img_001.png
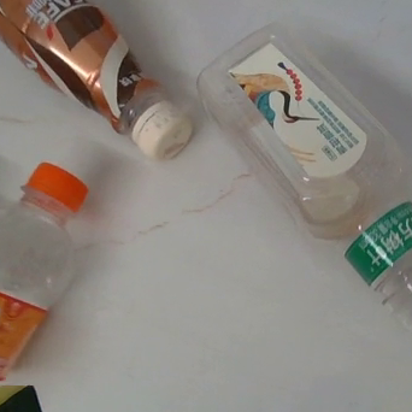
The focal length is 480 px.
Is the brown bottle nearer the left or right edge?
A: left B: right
A

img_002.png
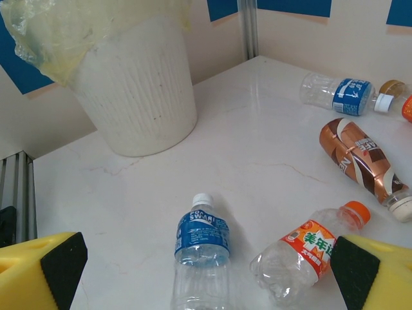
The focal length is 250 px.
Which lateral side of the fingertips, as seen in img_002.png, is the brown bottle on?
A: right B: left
A

